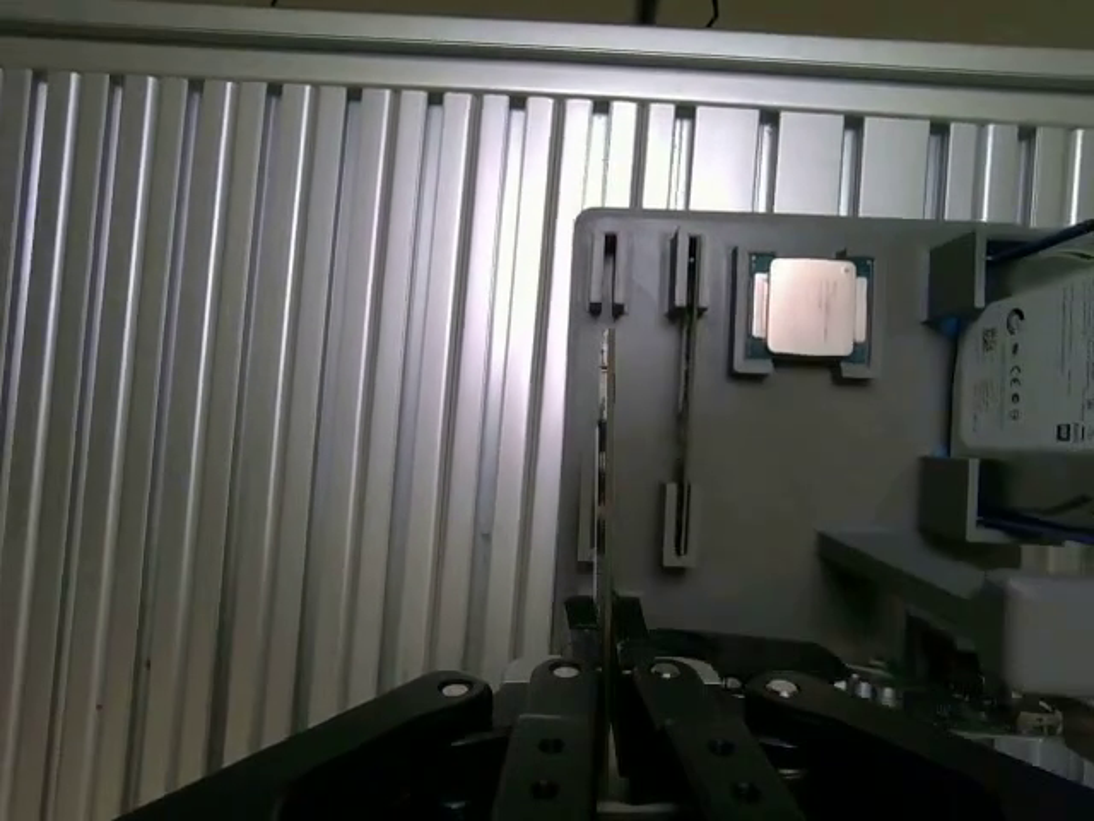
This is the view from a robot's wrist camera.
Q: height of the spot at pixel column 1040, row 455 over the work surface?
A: 70 mm
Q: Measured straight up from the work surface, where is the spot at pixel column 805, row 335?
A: 22 mm
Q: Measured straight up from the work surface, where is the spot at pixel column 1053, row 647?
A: 146 mm
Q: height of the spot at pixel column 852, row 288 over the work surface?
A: 22 mm
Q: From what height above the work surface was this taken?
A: 315 mm
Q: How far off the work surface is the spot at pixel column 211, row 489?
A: 0 mm
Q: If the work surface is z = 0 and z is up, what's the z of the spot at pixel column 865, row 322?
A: 21 mm
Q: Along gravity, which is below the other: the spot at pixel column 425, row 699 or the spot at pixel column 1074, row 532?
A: The spot at pixel column 1074, row 532
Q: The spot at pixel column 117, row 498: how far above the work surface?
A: 0 mm
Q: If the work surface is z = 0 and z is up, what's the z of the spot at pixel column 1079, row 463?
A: 87 mm
